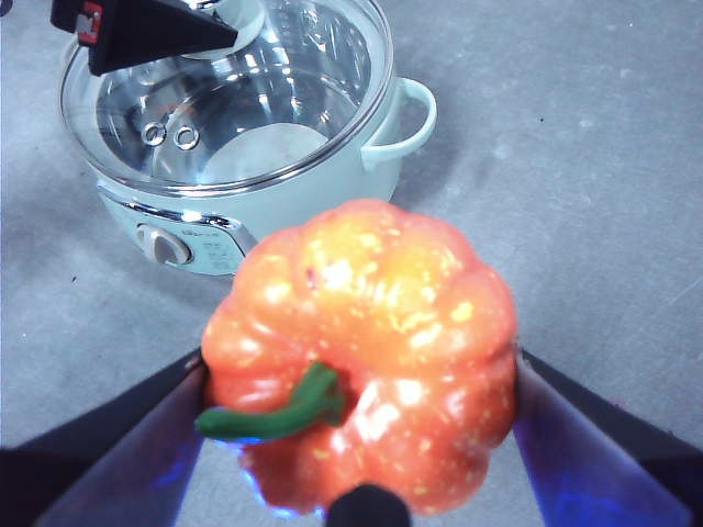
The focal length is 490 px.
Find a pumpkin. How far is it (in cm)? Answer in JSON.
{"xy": [363, 356], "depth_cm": 10.5}
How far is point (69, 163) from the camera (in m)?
0.515
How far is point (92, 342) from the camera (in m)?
0.413
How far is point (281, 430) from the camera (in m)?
0.088
